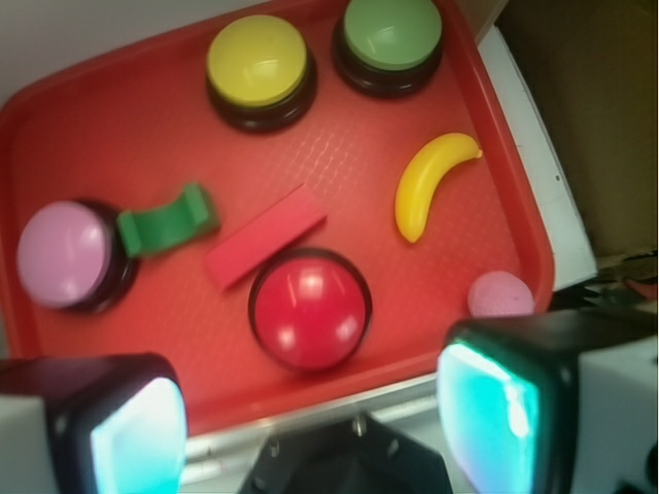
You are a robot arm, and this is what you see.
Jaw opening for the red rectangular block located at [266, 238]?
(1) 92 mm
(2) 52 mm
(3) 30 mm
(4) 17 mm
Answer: (3) 30 mm
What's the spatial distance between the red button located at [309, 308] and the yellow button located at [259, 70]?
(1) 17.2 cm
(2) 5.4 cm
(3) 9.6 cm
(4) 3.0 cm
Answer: (1) 17.2 cm
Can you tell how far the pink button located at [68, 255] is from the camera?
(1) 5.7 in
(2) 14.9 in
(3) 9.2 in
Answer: (3) 9.2 in
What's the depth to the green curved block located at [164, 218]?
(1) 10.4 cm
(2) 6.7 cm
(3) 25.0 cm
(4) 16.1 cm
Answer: (3) 25.0 cm
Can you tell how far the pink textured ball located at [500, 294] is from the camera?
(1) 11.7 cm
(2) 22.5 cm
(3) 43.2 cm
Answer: (2) 22.5 cm
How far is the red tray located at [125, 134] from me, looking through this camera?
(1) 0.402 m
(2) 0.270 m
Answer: (2) 0.270 m
